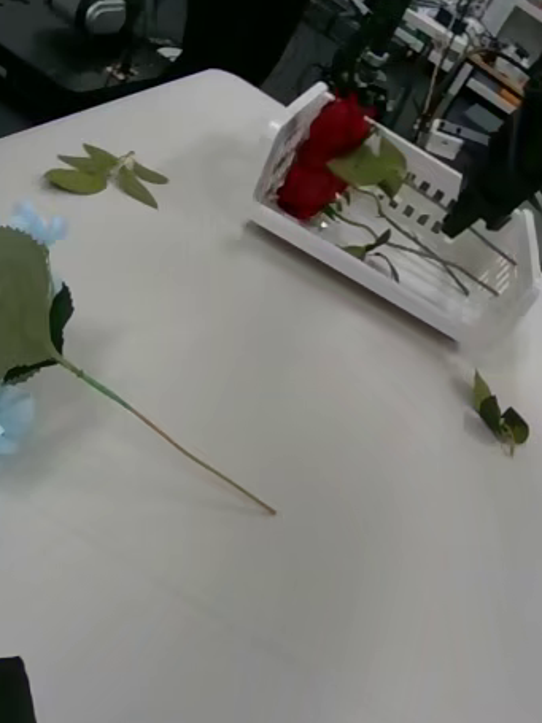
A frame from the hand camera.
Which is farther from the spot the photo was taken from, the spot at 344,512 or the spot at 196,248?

the spot at 196,248

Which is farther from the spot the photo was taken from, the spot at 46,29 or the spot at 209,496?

the spot at 46,29

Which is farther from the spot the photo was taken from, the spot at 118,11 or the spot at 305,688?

the spot at 118,11

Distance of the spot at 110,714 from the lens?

34.0 cm

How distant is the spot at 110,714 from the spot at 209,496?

16.1 cm

